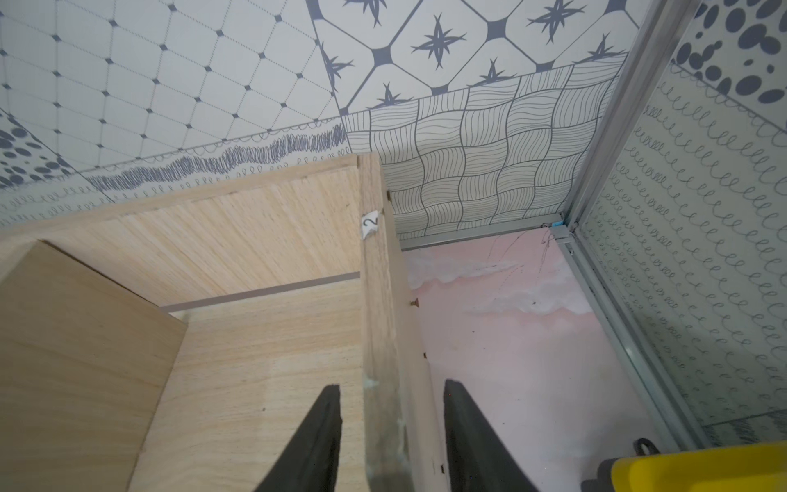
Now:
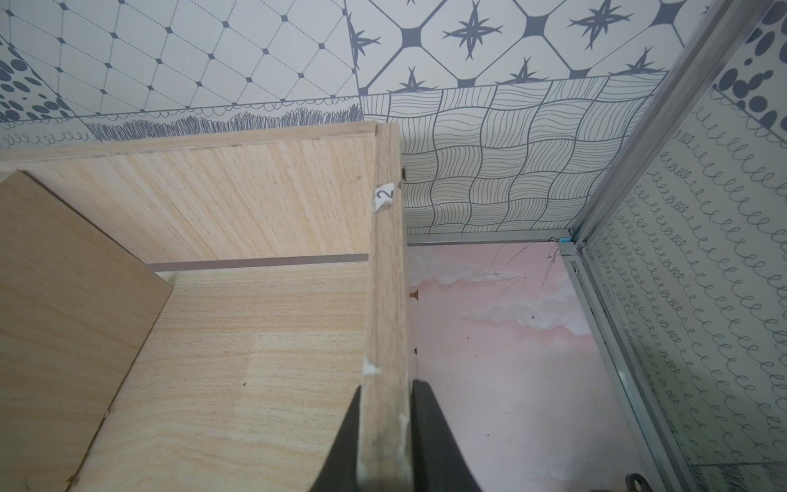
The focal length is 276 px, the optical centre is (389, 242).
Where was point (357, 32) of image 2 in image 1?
[331, 58]
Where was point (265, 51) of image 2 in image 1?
[247, 88]
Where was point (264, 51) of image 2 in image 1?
[247, 87]
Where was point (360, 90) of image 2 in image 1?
[341, 110]
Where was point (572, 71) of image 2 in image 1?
[538, 65]
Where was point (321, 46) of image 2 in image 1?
[299, 75]
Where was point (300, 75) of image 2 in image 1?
[283, 105]
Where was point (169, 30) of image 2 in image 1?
[156, 81]
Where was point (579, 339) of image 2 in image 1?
[581, 318]
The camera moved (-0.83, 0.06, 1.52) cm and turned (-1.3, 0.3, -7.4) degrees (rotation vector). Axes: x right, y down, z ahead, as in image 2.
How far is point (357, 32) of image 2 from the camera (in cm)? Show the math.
Match in image 1: (331, 58)
Lens distortion: small, but non-square pixels can throw off triangulation
Depth ≈ 31.8 cm
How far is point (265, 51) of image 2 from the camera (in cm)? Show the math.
Match in image 1: (247, 88)
Lens distortion: small, but non-square pixels can throw off triangulation
Depth ≈ 33.7 cm
